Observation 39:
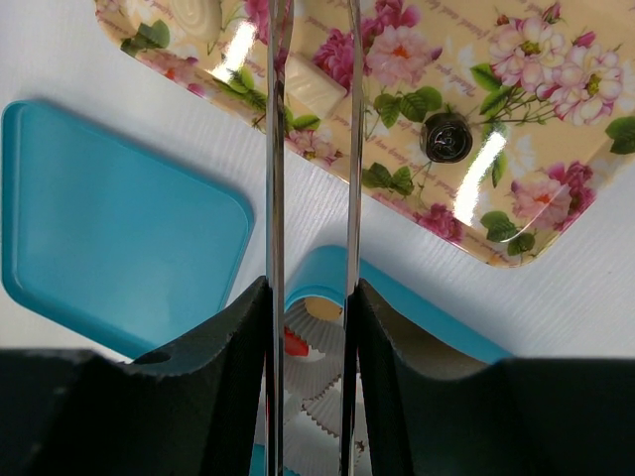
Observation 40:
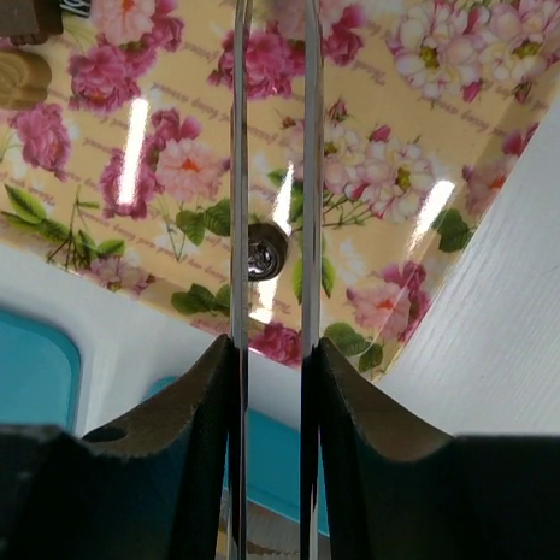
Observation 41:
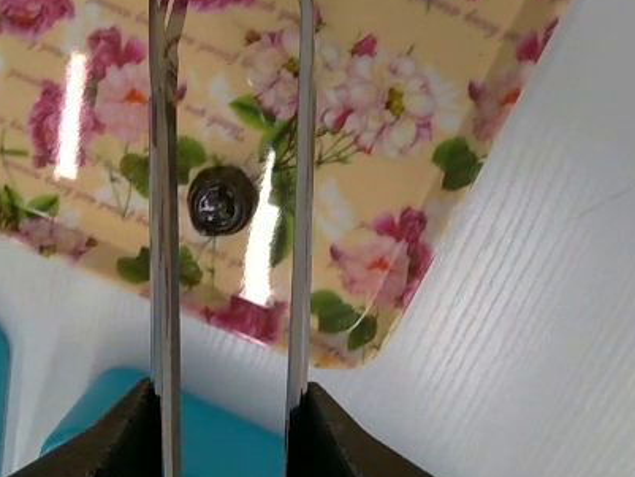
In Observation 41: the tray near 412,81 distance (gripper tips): 14 cm
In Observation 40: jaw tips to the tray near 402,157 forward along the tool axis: 10 cm
